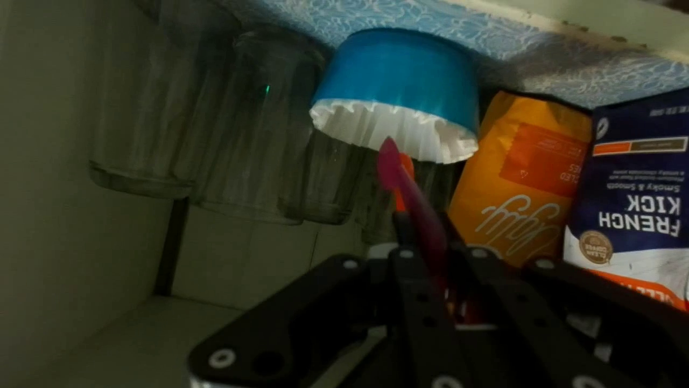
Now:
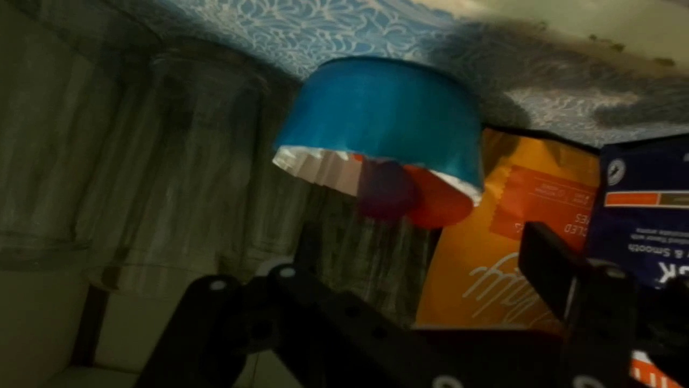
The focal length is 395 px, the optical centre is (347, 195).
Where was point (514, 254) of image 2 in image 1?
[519, 196]
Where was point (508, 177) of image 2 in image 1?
[517, 132]
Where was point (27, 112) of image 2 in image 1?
[150, 83]
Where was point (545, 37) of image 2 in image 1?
[532, 23]
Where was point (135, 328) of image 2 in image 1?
[202, 267]
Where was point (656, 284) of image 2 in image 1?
[625, 212]
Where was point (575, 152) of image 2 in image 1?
[571, 113]
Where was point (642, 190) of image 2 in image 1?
[620, 141]
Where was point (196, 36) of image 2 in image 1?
[272, 23]
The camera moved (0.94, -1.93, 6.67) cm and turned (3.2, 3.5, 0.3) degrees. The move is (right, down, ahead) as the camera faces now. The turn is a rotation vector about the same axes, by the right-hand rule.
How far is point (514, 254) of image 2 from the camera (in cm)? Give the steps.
Same point in image 1: (519, 196)
Lens distortion: small
Without the rotation = (519, 196) rotated by (-3.2, -3.5, -0.3) degrees = (491, 217)
Shift in y = 217 − 254 = -37 px
Pixels from centre = 217 − 195 = 22 px
Depth = (focal length × move down − pixels from centre × move ahead) / shift = (395 × (-1.93) − 22 × 6.67) / (-37) = (-762.35 − 146.74) / (-37) = -909.09 / (-37) = 24.6 cm
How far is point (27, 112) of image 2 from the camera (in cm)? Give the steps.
Same point in image 1: (150, 83)
Lens distortion: small
Without the rotation = (150, 83) rotated by (-3.2, -3.5, -0.3) degrees = (121, 104)
Shift in x = 121 − 27 = 94 px
Pixels from centre = 121 − 347 = -226 px
Depth = (focal length × move right − pixels from centre × move ahead) / shift = (395 × 0.94 − (-226) × 6.67) / 94 = (371.3 − (-1507.42)) / 94 = 1878.72 / 94 = 20.0 cm
